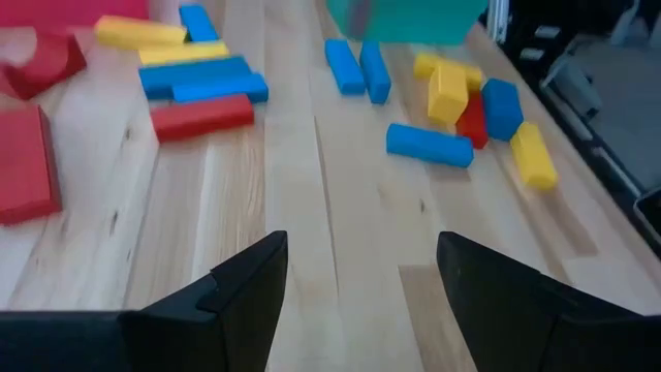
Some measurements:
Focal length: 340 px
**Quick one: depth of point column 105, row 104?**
Depth: 0.265 meters.

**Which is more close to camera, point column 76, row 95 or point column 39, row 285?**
point column 39, row 285

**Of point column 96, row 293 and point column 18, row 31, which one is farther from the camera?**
Point column 18, row 31 is the farther one.

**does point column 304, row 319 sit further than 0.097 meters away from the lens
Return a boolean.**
True

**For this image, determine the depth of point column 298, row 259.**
Looks like 0.217 meters.

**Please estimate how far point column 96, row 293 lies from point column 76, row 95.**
About 0.174 meters, straight-line.

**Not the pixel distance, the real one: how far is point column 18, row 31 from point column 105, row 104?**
Around 0.129 meters.

